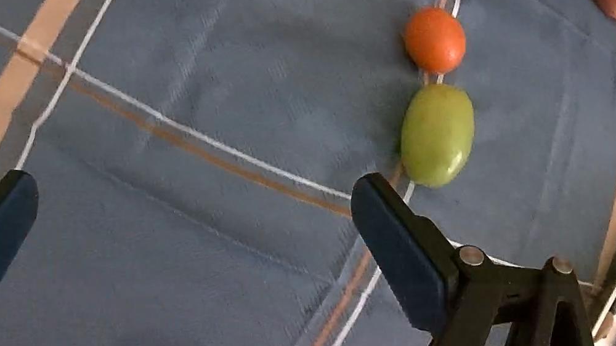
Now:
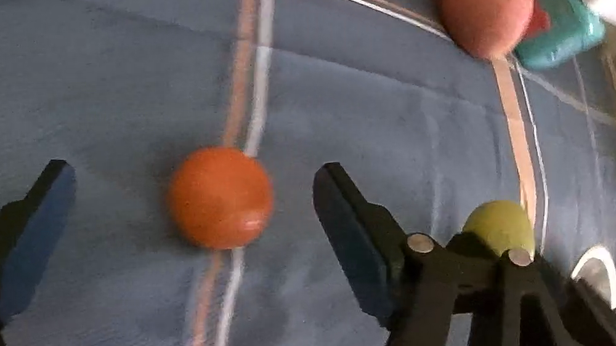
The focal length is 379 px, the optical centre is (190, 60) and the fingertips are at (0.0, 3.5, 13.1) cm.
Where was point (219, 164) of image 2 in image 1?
[438, 14]
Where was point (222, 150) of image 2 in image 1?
[438, 9]
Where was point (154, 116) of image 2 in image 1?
out of view
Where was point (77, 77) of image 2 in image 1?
out of view
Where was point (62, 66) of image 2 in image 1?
out of view
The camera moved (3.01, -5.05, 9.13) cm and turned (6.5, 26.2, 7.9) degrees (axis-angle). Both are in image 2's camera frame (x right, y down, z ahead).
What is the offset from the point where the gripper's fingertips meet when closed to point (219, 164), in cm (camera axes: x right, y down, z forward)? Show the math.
Same point in image 1: (438, 14)
Lens distortion: too large to triangulate
Depth by eye: about 12.3 cm
Right of the camera = (x - centre x) * depth / focal length = (219 - 190) * 12.3 / 379 = 0.9 cm
Down from the camera = (y - centre y) * depth / focal length = (164 - 60) * 12.3 / 379 = 3.4 cm
Offset = (right, down, depth) - fingertips = (0.9, 3.4, 12.3) - (0.0, 3.5, 13.1) = (0.9, -0.1, -0.8) cm
Would the fingertips close on that exact spot? yes
